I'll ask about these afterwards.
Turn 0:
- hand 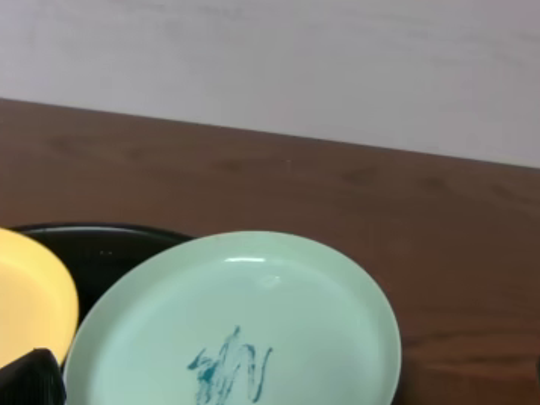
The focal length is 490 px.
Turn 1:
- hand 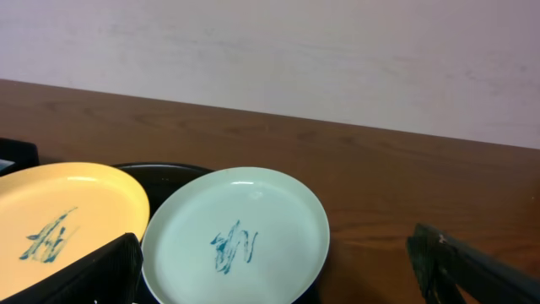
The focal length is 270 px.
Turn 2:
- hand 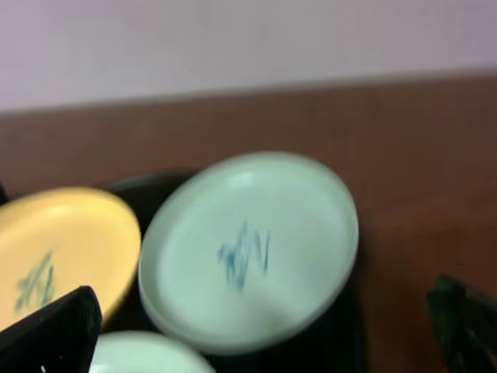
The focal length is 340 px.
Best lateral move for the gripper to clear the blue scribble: right.
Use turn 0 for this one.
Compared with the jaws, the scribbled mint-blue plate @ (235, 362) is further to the left in the image.
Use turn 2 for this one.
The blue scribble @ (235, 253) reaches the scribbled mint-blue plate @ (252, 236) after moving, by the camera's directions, 0.5 inches to the right, 0.5 inches up and 0.4 inches forward.
